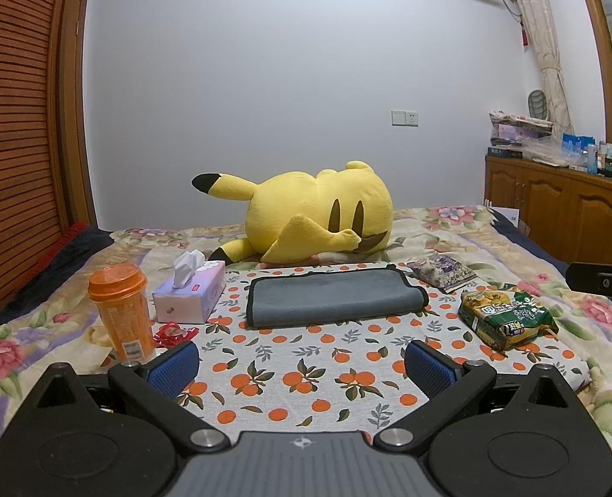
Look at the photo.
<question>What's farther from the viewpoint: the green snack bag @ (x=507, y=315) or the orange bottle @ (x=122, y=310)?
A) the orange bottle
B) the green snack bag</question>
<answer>B</answer>
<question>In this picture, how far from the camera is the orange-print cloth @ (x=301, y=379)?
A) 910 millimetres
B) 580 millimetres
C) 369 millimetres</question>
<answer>C</answer>
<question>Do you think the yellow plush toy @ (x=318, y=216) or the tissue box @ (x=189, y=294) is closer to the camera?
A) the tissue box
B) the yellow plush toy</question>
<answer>A</answer>
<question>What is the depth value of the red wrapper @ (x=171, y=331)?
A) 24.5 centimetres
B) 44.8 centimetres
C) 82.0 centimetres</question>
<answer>B</answer>
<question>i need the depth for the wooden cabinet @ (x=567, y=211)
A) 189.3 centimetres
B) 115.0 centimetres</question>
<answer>B</answer>
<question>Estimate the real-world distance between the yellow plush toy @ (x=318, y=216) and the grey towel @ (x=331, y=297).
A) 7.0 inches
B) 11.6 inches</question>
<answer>B</answer>
